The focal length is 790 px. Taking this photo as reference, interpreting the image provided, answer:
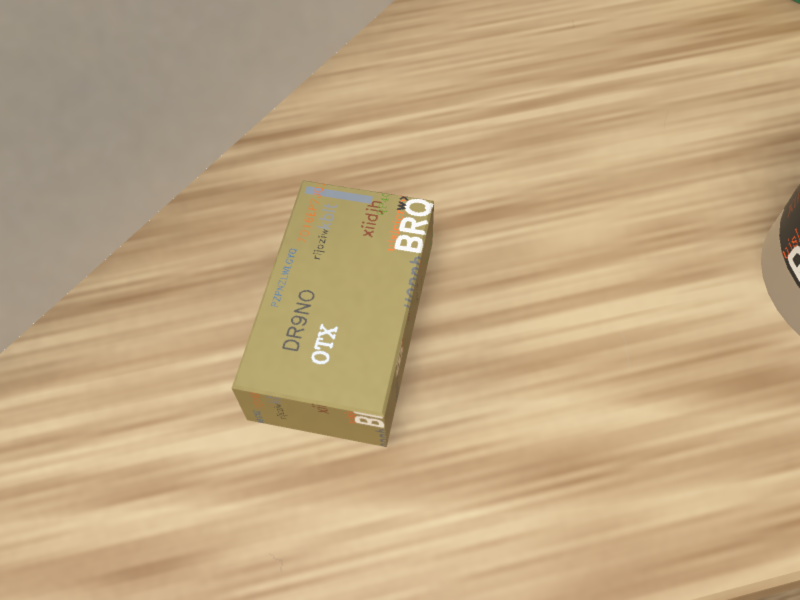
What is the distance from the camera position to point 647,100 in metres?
0.291

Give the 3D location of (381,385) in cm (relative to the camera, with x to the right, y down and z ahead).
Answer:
(-0.5, 2.3, 20.8)

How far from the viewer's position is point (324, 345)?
8.45 inches

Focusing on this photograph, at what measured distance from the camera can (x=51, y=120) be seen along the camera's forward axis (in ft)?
0.692

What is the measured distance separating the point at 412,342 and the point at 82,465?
10.2cm

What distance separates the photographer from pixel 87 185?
0.235m

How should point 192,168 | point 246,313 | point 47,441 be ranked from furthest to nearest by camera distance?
1. point 192,168
2. point 246,313
3. point 47,441

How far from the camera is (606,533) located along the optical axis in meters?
0.212

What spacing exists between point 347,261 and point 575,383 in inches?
3.02

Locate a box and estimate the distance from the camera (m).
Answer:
[338, 314], 0.220 m

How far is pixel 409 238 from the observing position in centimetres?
23.2

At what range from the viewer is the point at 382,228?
0.234 meters

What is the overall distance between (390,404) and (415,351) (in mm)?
30

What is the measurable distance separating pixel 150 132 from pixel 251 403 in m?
0.093

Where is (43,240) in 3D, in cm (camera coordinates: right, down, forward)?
(-10.5, -1.8, 23.2)

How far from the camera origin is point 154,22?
0.730 ft

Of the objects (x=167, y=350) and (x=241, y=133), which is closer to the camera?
(x=167, y=350)

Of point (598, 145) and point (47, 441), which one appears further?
point (598, 145)
